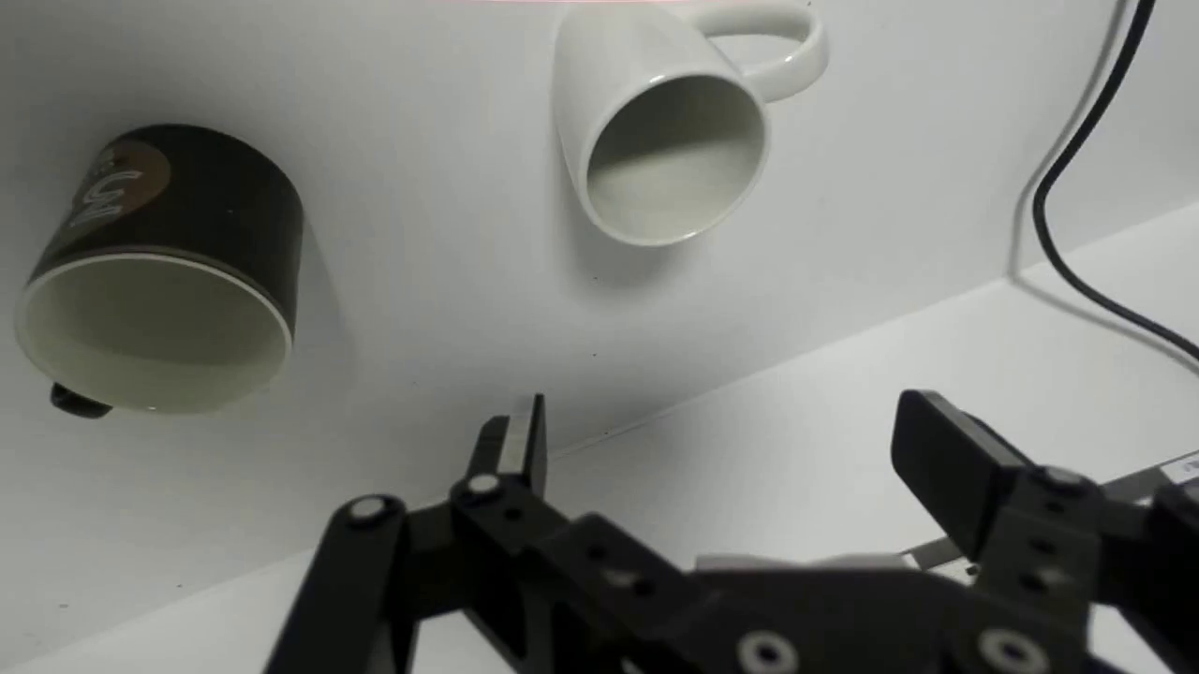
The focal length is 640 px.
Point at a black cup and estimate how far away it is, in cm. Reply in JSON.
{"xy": [216, 206], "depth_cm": 24.9}
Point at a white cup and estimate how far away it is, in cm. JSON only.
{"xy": [609, 94], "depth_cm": 20.9}
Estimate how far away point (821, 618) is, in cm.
8.0
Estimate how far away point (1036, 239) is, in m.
0.472
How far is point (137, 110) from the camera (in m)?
0.268
